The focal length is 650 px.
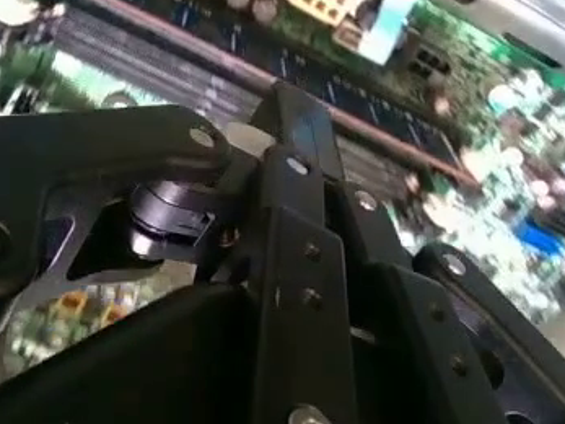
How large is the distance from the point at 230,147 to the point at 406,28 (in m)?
0.101

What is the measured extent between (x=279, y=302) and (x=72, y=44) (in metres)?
0.142

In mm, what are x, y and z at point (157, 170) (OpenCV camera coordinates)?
(-20, -7, 100)

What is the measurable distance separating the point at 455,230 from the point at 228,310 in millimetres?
176

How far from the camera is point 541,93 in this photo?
0.701ft

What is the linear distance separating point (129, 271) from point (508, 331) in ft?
0.204

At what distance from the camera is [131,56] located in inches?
7.65

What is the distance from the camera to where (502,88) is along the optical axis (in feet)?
0.677

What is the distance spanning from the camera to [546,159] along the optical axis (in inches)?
9.00

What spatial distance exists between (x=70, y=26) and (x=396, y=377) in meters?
0.148

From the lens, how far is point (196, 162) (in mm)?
106

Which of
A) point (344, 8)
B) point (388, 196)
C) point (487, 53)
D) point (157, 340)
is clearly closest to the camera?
point (157, 340)

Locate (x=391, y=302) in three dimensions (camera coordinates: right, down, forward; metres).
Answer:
(0.016, 0.013, 0.094)

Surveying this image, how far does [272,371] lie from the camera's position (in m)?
0.070

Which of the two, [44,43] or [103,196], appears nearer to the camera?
[103,196]

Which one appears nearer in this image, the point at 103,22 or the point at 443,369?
the point at 443,369

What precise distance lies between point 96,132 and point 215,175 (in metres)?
0.023

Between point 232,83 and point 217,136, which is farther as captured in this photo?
point 232,83

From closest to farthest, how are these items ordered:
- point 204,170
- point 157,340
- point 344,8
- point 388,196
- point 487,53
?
point 157,340
point 204,170
point 344,8
point 487,53
point 388,196

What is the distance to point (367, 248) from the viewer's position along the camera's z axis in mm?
108

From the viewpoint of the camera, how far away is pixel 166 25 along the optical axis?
0.164m

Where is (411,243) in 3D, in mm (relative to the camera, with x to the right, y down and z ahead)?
(48, 11, 246)

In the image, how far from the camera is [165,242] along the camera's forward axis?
0.109 m
